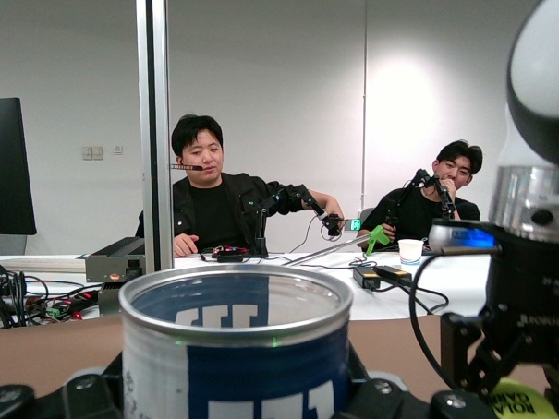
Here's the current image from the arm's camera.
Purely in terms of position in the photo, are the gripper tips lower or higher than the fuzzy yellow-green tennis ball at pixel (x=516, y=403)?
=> higher
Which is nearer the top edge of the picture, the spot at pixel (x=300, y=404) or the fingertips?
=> the fingertips
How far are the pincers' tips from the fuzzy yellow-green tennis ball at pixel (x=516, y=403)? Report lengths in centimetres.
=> 22.5cm
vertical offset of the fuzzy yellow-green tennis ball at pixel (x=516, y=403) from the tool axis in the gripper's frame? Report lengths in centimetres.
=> 7.6cm down
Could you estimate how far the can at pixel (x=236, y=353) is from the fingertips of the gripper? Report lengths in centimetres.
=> 7.8cm
